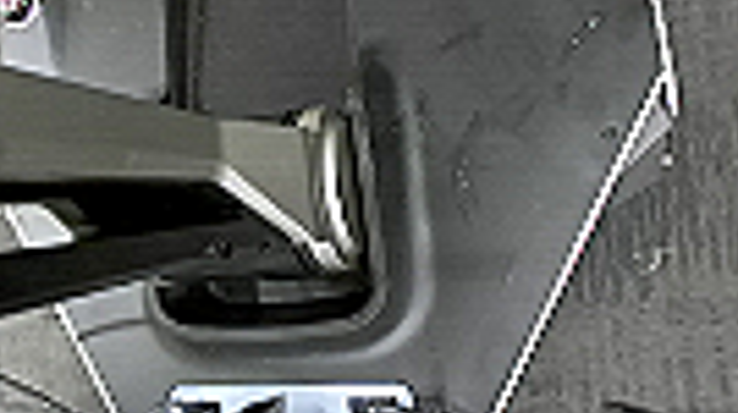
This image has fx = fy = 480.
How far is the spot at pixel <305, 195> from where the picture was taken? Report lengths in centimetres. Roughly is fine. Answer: Depth: 32 centimetres.
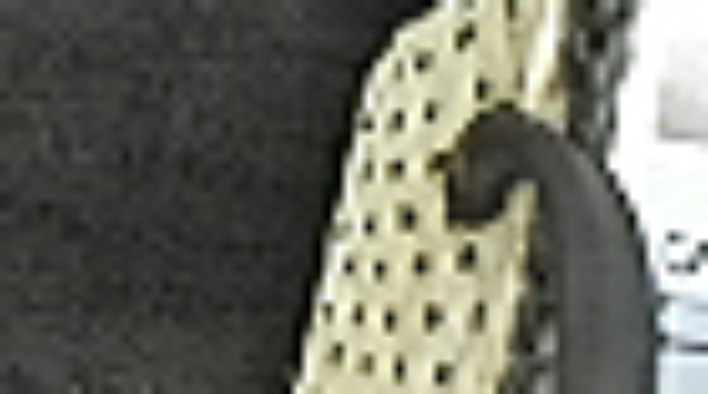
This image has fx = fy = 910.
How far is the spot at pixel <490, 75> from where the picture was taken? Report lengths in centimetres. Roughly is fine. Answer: Depth: 23 centimetres.
